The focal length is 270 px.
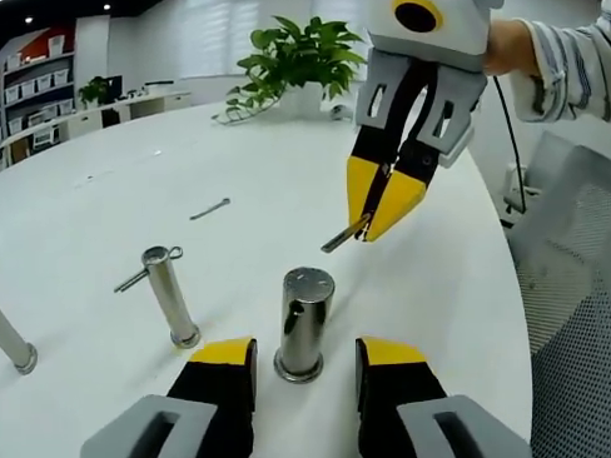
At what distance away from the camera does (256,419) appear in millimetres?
102

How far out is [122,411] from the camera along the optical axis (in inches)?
3.42

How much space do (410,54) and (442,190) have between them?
0.29 m

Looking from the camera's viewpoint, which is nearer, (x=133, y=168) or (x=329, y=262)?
(x=329, y=262)

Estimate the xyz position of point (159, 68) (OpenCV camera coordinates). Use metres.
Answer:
(-2.421, -2.667, 3.320)

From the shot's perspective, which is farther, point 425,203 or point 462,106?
point 425,203

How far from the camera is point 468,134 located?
0.13 m

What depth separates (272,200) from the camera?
0.29 meters

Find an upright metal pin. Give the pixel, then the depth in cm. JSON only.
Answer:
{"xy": [304, 323], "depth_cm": 9.7}

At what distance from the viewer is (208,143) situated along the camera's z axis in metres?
0.50

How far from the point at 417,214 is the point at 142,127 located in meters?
0.83

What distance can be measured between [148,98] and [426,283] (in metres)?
3.34

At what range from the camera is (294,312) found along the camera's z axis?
9.4cm

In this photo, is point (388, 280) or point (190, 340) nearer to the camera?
point (190, 340)

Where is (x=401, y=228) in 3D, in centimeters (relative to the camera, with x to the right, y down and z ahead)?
(10.0, 0.0, 26.5)

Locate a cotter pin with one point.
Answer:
(341, 235)

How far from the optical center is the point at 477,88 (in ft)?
0.39

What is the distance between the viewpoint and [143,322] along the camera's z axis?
0.14 metres

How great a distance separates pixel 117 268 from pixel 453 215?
1.221 ft
